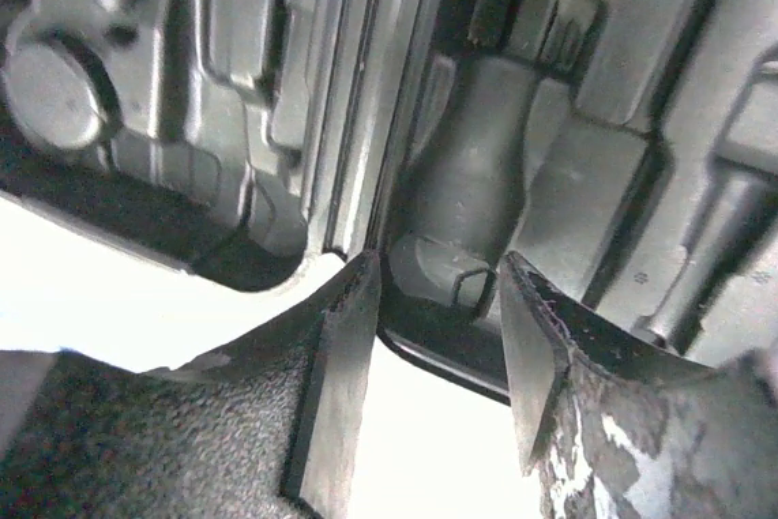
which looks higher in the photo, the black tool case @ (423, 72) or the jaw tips the black tool case @ (423, 72)
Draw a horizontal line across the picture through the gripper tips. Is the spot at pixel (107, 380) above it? no
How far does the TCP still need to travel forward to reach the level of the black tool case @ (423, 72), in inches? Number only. 1.1
